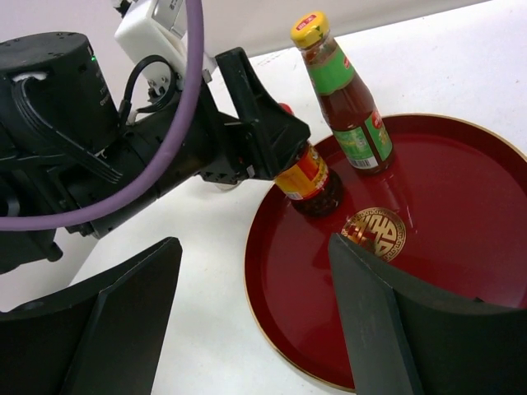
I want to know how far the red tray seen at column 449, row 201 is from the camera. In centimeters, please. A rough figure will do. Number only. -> 32
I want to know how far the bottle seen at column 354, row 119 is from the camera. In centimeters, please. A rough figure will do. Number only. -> 32
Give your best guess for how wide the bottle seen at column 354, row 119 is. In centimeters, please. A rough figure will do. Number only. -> 4
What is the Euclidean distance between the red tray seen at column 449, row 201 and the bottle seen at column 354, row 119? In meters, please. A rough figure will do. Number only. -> 0.12
